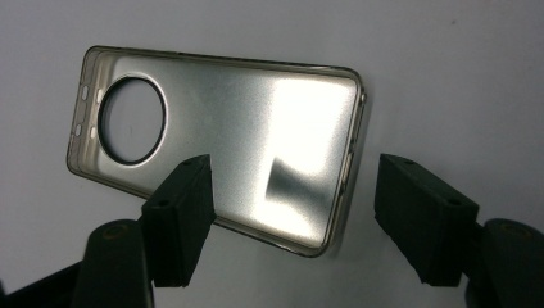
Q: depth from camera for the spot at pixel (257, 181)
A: 140 mm
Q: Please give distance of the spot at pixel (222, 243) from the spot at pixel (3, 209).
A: 216 mm
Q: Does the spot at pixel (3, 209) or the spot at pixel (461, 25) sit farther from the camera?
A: the spot at pixel (3, 209)
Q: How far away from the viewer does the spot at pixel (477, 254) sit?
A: 62 mm
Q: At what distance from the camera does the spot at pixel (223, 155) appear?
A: 149 mm
